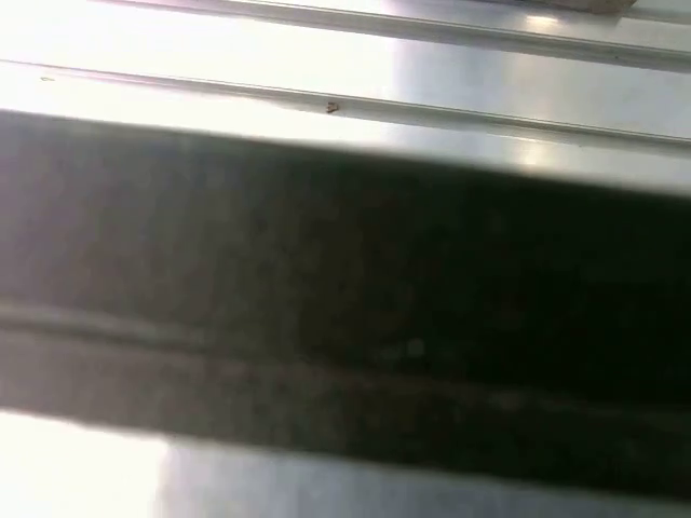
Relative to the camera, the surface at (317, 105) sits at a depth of 0.197 m.
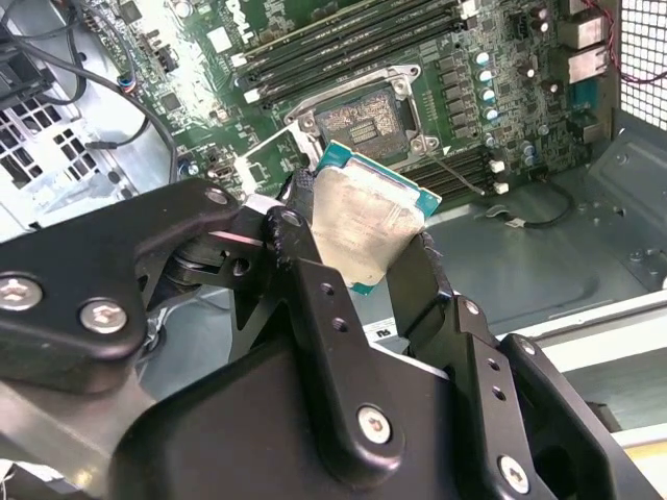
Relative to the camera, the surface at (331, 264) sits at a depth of 0.159 m.
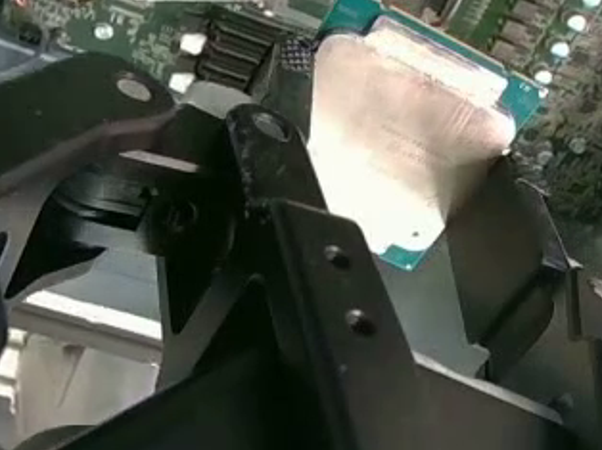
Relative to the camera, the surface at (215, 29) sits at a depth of 0.327 m.
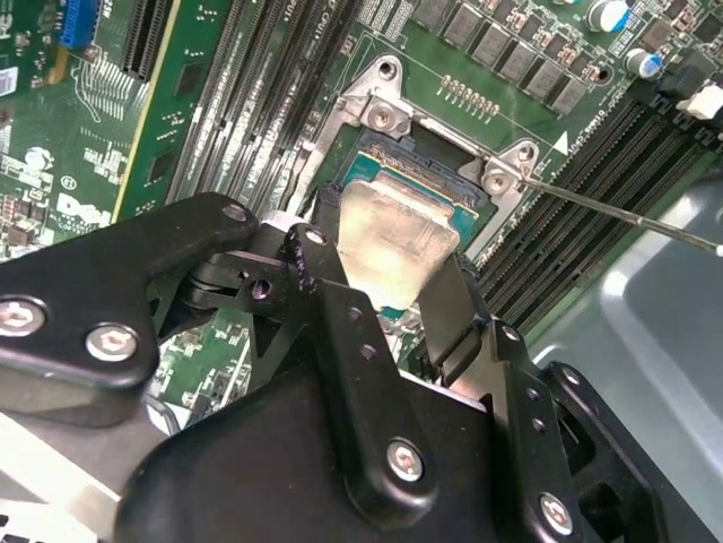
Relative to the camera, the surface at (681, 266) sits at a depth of 0.161 m.
